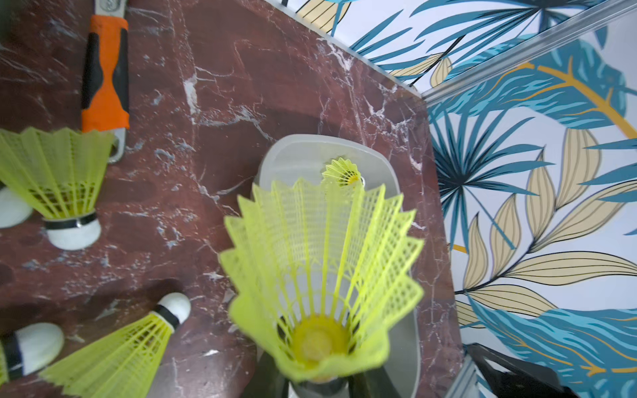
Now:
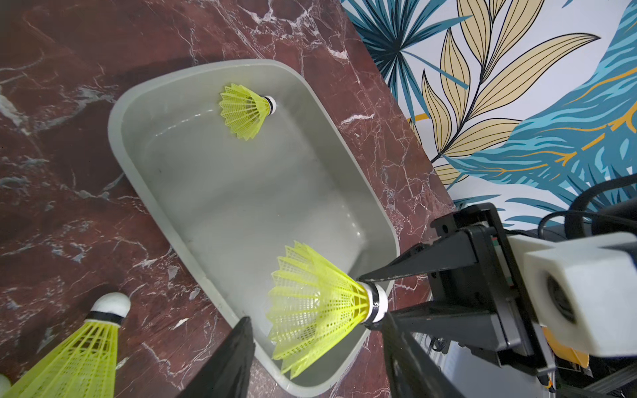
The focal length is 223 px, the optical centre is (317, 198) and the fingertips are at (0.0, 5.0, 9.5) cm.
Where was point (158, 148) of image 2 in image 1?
[270, 178]
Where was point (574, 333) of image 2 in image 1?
out of view
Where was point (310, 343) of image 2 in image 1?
out of view
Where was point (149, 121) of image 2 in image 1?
[279, 158]
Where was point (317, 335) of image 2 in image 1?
out of view
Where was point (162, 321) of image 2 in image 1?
[197, 343]
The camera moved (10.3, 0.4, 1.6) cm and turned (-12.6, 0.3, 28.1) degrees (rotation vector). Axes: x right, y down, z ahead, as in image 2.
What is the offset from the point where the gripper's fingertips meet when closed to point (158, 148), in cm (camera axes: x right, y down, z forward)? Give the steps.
Match in image 1: (270, 178)
Lens distortion: small
Without the rotation = (270, 178) rotated by (12.6, -0.3, -28.1) degrees = (251, 155)
Parallax in x = 251 - 158 = 93 px
Pixels from centre = 251 - 317 = -66 px
Depth = (focal length × move right - pixels from centre × move ahead) / parallax = (223 × 10.3 - (-66) × 1.6) / 93 = (2296.9 - (-105.6)) / 93 = 2402.5 / 93 = 25.8 cm
Right of the camera ≈ -18.4 cm
Down from the camera ≈ -5.4 cm
Offset = (right, down, depth) - fingertips = (-18.4, -5.4, 25.8) - (0.0, 5.0, 9.5) = (-18.4, -10.4, 16.3) cm
Would the fingertips close on that exact spot? no
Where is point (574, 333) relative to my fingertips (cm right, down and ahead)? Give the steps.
Match in image 1: out of view, so can't triangulate
Depth by eye ≈ 9.9 cm
Right of the camera ≈ 11.5 cm
Down from the camera ≈ 5.6 cm
Offset = (right, down, depth) - fingertips = (11.5, 5.6, 9.9) - (0.0, 5.0, 9.5) = (11.5, 0.6, 0.4) cm
Would the fingertips close on that exact spot? no
